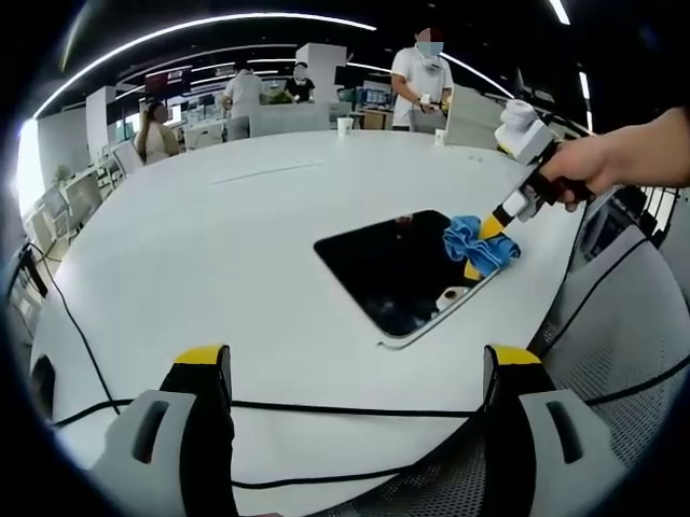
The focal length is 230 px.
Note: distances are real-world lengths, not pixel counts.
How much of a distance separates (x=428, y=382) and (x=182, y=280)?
0.306m

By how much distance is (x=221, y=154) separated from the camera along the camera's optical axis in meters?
0.820

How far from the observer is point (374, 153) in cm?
80.1

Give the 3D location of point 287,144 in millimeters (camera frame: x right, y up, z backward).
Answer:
(-283, 485, -857)

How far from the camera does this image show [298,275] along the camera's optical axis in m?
0.263

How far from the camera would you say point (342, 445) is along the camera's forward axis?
123 millimetres

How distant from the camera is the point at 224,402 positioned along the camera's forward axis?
0.071 metres

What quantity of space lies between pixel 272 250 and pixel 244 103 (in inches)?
102.05

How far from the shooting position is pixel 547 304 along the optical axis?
0.239 meters

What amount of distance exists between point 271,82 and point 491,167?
13.687ft

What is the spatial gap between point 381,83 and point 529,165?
18.448ft

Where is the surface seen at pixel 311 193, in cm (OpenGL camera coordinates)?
(-9.2, 14.1, -47.0)

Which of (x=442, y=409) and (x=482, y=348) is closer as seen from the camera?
(x=442, y=409)

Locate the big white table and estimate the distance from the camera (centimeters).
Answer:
(217, 247), 29.8 centimeters

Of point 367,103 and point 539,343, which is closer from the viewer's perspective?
point 539,343

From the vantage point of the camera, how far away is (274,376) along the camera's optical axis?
6.43 inches

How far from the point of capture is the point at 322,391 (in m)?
0.158

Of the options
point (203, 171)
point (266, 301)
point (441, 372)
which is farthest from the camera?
point (203, 171)
